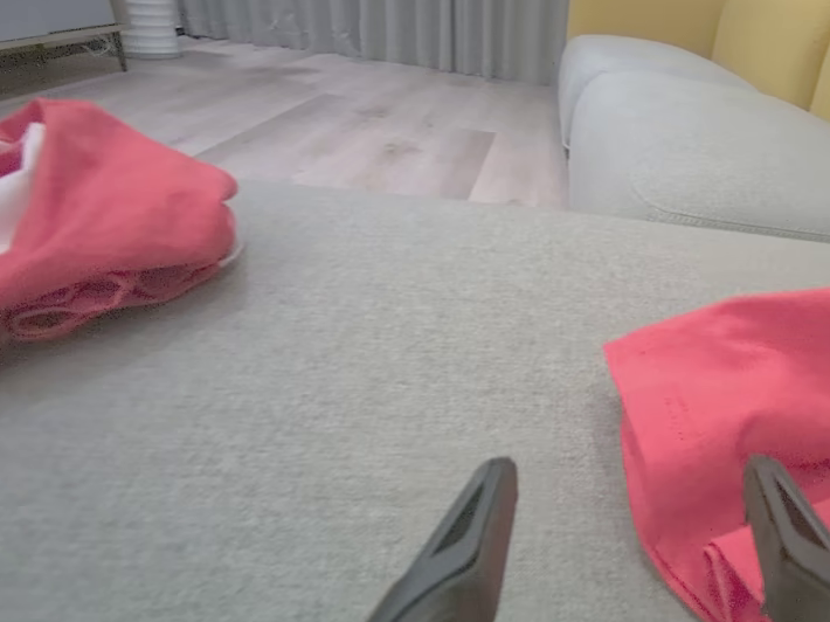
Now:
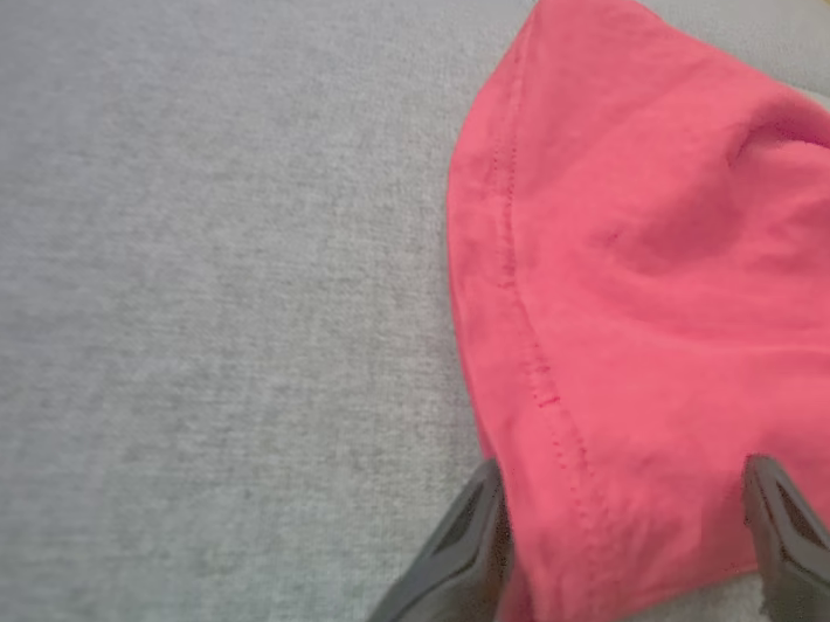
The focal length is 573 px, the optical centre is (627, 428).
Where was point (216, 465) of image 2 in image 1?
[519, 583]
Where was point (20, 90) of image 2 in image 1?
[357, 341]
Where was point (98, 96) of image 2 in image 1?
[403, 341]
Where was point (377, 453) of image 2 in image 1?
[609, 573]
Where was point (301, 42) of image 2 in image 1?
[510, 284]
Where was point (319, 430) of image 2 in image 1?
[574, 559]
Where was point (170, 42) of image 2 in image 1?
[432, 296]
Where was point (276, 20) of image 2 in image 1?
[490, 269]
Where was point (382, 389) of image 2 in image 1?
[606, 531]
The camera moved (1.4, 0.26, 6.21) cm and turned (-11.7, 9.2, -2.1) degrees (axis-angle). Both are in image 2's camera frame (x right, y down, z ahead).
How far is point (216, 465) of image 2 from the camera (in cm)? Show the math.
Match in image 1: (519, 583)
Lens distortion: too large to triangulate
Depth ≈ 9.7 cm
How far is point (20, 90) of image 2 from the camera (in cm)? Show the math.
Match in image 1: (357, 341)
Lens distortion: too large to triangulate
Depth ≈ 13.4 cm
